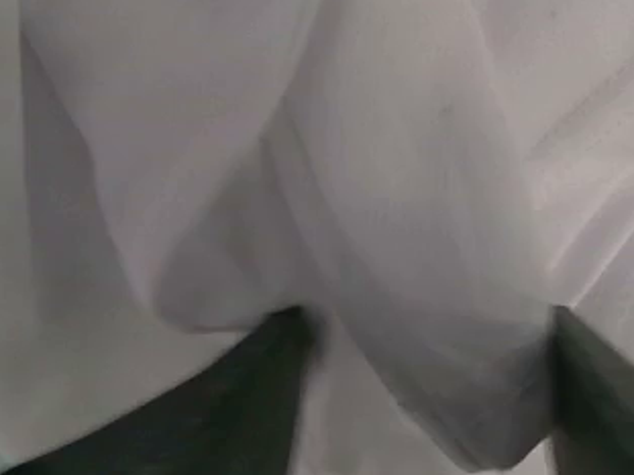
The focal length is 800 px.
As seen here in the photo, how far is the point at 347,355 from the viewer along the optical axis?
0.15m

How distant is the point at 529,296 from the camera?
12.9cm

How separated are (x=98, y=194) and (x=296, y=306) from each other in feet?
0.13

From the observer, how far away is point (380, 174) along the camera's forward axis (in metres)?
0.12

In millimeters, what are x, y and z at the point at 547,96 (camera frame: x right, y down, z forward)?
(41, -25, 139)

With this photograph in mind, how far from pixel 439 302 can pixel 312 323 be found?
0.03 metres

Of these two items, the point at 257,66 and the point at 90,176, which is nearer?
the point at 257,66

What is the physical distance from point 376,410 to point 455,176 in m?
0.05

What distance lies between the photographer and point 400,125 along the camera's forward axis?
4.87 inches

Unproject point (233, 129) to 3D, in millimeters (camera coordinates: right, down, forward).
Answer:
(-13, -18, 133)

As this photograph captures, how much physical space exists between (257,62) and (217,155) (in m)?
0.02

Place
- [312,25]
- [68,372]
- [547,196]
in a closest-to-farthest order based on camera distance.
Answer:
1. [312,25]
2. [547,196]
3. [68,372]

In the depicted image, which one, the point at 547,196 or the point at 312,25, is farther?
the point at 547,196

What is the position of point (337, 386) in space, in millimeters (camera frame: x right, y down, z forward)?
(4, 28, 152)

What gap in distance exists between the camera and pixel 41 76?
0.14 metres

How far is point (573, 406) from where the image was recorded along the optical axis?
0.12 m

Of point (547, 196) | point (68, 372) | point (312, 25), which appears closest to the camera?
point (312, 25)

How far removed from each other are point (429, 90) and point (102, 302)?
78mm

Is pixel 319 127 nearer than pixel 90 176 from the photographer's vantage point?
Yes

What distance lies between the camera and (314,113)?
125 mm

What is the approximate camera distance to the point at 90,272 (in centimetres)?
15.9

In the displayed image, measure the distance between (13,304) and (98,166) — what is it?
0.04 m

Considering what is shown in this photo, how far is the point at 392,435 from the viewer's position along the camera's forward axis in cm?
15.5
